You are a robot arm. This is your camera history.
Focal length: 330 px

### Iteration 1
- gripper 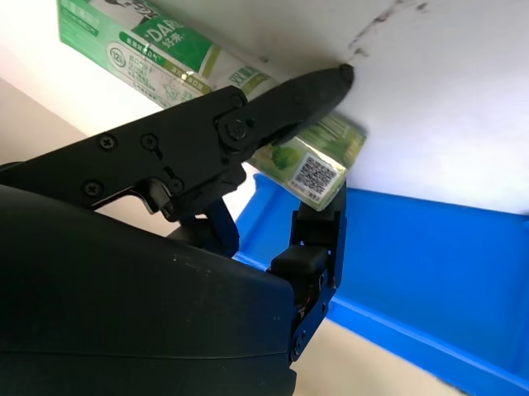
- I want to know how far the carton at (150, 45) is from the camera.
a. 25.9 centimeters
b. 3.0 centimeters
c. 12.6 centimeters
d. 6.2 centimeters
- c
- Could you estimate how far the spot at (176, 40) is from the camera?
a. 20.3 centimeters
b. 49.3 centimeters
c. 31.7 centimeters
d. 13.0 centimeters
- d
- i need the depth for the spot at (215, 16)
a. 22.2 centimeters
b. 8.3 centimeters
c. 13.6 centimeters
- c
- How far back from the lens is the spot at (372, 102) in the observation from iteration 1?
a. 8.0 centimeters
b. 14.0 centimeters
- b

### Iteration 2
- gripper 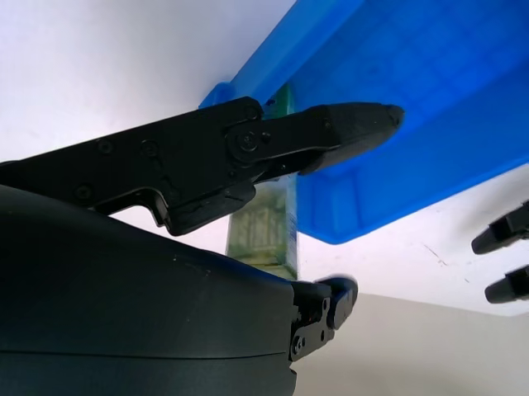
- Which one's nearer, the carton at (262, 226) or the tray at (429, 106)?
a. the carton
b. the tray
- a
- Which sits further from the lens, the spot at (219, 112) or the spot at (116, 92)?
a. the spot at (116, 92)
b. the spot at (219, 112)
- a
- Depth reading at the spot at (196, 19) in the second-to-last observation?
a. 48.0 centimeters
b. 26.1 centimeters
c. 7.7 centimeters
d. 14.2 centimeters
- d
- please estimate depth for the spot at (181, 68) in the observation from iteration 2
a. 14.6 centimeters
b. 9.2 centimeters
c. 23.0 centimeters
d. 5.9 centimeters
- c
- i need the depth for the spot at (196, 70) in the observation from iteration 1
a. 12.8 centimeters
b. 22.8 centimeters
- a
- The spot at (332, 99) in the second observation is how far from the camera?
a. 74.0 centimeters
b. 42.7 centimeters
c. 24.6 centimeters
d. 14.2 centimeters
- c
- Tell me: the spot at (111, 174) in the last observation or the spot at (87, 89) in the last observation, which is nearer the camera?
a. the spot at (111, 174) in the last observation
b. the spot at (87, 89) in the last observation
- a
